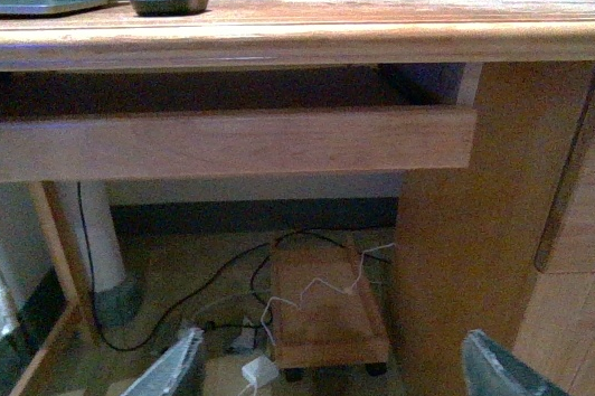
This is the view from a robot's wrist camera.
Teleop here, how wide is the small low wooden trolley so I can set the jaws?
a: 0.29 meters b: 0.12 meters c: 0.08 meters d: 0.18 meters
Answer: a
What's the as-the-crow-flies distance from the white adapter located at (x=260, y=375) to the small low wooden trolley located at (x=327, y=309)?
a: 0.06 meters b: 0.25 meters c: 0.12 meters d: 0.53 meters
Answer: b
